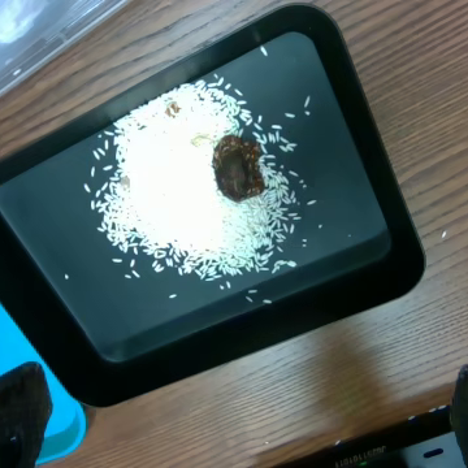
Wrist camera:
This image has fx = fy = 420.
the black tray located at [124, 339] lateral side vs the fingertips - Left.
fingertip plane to the black tray - 20.2 centimeters.
